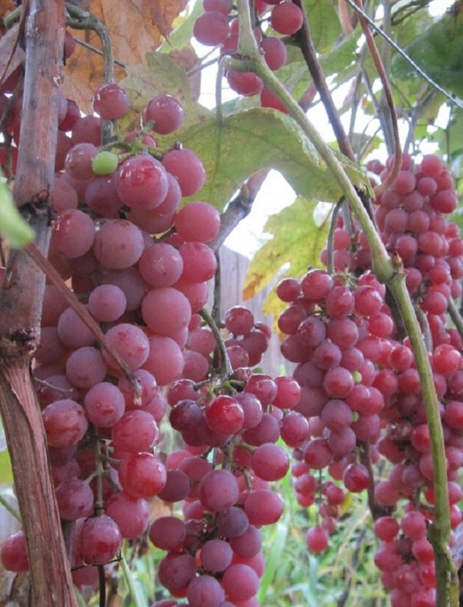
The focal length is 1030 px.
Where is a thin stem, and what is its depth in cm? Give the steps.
Location: (219, 343)
Edges: (204, 307), (230, 375)
Span in the image = √((230 - 204)² + (375 - 307)²) = 73 px
Physical span ≈ 2.9 cm
Depth = focal length × physical span / span in the image = 1030 × 2.9 / 73 = 40.9 cm
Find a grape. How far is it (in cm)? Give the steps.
Location: (141, 182)
Edges: (136, 154), (147, 208)
Span in the image = √((147 - 136)² + (208 - 154)²) = 55 px
Physical span ≈ 1.8 cm
Depth = focal length × physical span / span in the image = 1030 × 1.8 / 55 = 33.7 cm
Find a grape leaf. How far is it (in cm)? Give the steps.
Location: (260, 154)
Edges: (160, 143), (364, 175)
Span in the image = √((364 - 160)² + (175 - 143)²) = 206 px
Physical span ≈ 8.9 cm
Depth = focal length × physical span / span in the image = 1030 × 8.9 / 206 = 44.5 cm
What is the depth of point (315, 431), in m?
0.53
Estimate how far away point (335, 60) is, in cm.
49.2
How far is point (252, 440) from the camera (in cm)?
40.5
